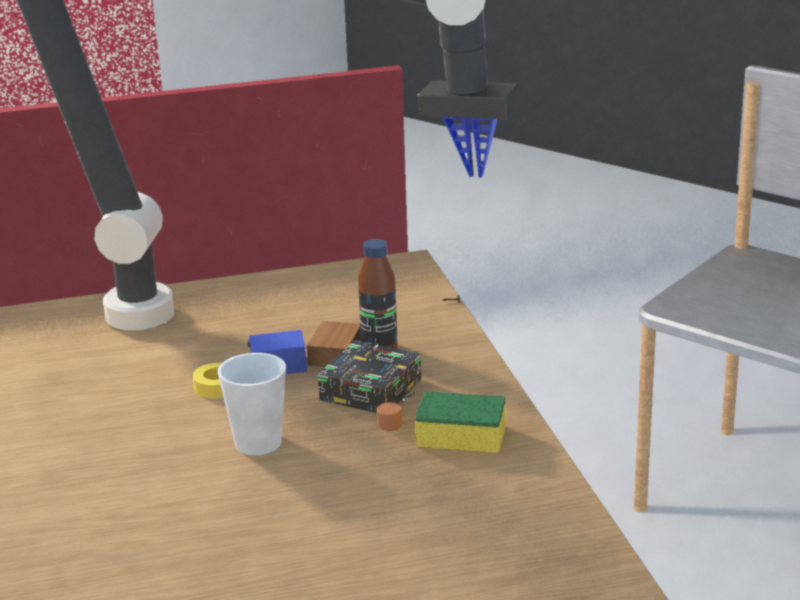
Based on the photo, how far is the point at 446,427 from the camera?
1.637 m

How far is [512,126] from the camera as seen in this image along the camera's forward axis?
502.3cm

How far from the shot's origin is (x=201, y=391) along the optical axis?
1.778 m

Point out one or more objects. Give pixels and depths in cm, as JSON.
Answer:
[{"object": "cylinder", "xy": [389, 416], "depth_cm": 168.4}, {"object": "bottle", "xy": [377, 296], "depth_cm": 181.8}]

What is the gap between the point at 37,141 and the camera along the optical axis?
210.9 cm

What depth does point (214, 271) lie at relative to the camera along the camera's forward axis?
226.6cm

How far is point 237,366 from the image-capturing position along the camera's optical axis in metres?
1.666

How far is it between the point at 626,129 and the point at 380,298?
305.7 centimetres

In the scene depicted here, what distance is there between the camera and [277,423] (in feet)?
5.408

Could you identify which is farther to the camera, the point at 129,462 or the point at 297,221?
the point at 297,221

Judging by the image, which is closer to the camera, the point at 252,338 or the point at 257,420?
the point at 257,420

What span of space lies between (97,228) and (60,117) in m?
0.291

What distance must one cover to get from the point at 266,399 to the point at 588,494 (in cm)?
37.1

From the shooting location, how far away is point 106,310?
1.953 m

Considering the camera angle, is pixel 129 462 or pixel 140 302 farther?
pixel 140 302

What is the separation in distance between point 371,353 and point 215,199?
1.774 feet

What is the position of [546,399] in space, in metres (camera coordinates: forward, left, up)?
(3.433, -0.348, -0.236)

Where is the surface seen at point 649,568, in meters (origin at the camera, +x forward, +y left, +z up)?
(2.829, -0.488, -0.525)
